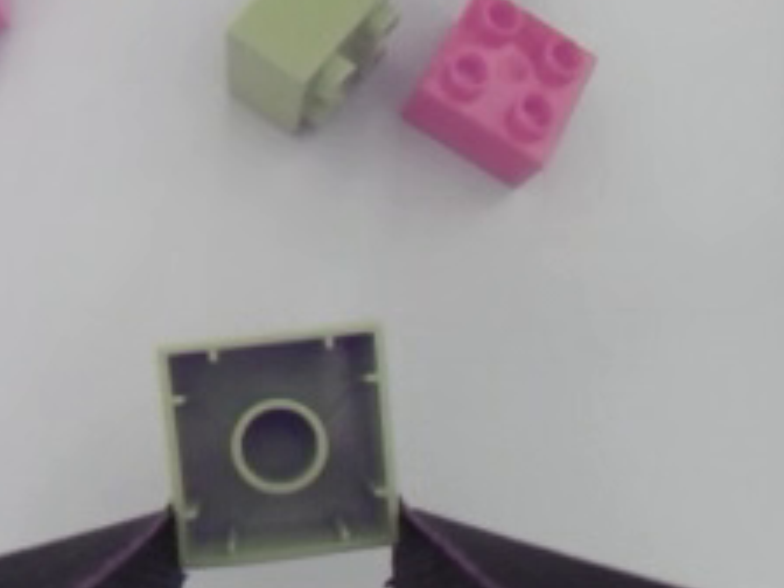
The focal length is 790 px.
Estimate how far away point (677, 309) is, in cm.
17.4
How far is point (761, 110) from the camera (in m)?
0.183
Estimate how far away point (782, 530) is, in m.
0.170
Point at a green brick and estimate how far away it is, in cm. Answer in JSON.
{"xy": [274, 449], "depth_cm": 10.7}
